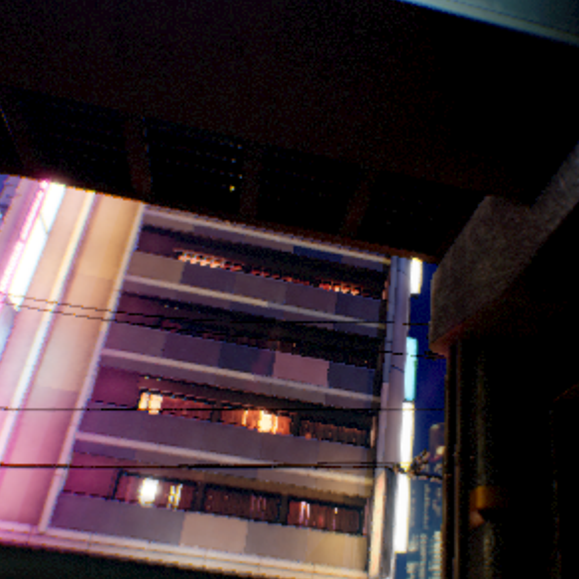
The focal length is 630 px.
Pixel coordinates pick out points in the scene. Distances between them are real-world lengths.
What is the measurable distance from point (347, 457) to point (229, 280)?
27.0ft

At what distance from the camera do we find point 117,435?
2117 cm

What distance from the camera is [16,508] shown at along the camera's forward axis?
1971 cm

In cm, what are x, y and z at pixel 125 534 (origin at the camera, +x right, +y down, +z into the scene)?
(-507, 774, 1949)

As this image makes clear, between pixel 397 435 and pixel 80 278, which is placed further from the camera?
pixel 80 278

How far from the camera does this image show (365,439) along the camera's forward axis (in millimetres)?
23757

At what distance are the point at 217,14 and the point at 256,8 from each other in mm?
399

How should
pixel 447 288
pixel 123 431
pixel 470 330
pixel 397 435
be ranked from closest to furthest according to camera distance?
pixel 470 330, pixel 447 288, pixel 123 431, pixel 397 435

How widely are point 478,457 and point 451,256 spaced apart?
11.5ft

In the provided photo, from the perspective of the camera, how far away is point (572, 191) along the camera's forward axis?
669 cm

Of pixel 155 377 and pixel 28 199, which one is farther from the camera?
pixel 28 199

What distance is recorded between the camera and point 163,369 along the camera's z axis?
74.3 feet

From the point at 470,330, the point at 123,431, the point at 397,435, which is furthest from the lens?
the point at 397,435

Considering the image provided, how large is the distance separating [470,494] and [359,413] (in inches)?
605

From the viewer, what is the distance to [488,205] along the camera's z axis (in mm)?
9332

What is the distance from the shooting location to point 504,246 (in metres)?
8.31

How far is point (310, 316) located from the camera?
24594mm

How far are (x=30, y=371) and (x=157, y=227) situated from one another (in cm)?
748

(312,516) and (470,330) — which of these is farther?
(312,516)

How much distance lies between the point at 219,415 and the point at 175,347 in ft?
9.77

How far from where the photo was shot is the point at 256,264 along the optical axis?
27.2 metres

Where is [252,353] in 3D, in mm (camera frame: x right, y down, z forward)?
(-1287, 2508, 23407)

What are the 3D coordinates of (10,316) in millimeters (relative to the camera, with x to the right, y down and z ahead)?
(-9294, 1075, 22227)
